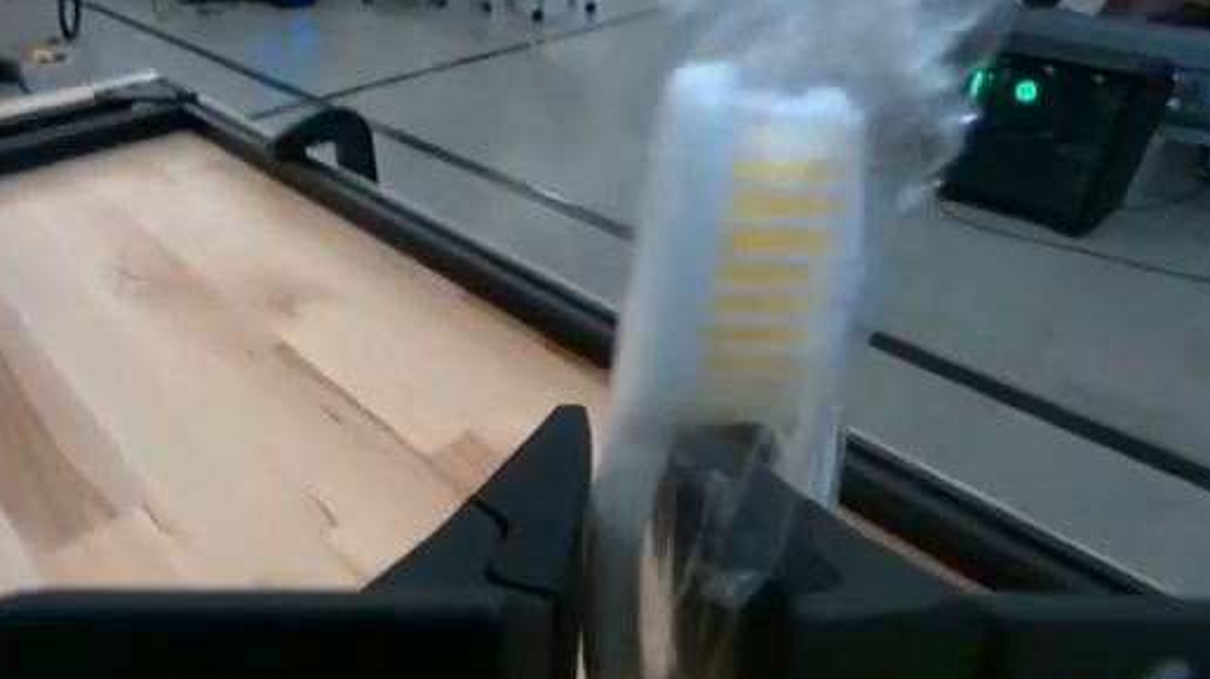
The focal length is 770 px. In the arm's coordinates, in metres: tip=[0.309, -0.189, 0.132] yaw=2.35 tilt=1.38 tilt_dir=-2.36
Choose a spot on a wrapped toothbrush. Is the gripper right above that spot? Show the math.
Wrapped toothbrush: at (757, 233)
Going straight down, the gripper lands: below the picture
Gap right in the picture ≈ 0.009 m
Gap up in the picture ≈ -0.020 m (measured in the arm's xy plane; from this camera angle, the point appears above the landing spot)
Picture right, in the arm's axes = (cos(yaw), sin(yaw)) = (cos(2.35), sin(2.35)) = (-0.703, 0.711)
Picture up, in the arm's axes = (-sin(yaw), cos(yaw)) = (-0.711, -0.703)
Move = gap right · picture right + gap up · picture up = 0.009 · (-0.703, 0.711) + (-0.020) · (-0.711, -0.703) = (0.008, 0.020) m
Target = tip + move = (0.309, -0.189) + (0.008, 0.020) = (0.317, -0.169) m
Distance to move = √(0.008² + 0.020²) = 0.022 m
Lined up (within 0.02 m)? 0.022 ≥ 0.02, so no
